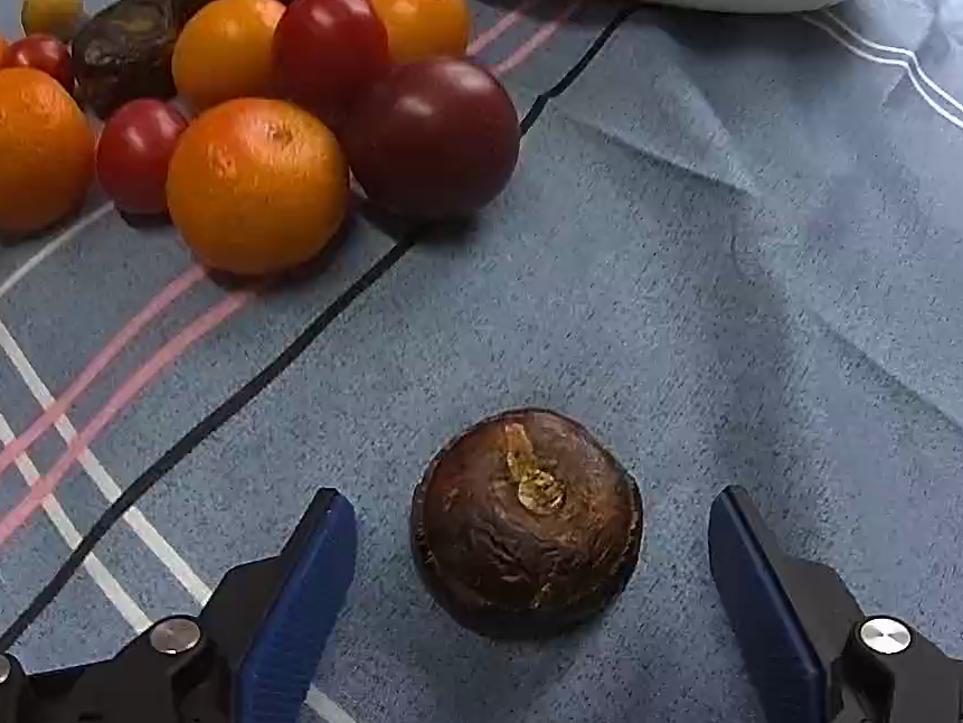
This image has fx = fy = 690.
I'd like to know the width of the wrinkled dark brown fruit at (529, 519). A gripper closing on the wrinkled dark brown fruit at (529, 519) needs an opening of about 4.0 centimeters.
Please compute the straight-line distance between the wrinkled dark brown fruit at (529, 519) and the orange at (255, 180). The real-world distance between the wrinkled dark brown fruit at (529, 519) and the orange at (255, 180) is approximately 8.9 centimeters.
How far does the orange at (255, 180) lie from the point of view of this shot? The orange at (255, 180) lies at roughly 13.6 centimeters from the camera.
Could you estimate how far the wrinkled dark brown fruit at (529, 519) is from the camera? From the look of it, the wrinkled dark brown fruit at (529, 519) is 11.3 centimeters from the camera.
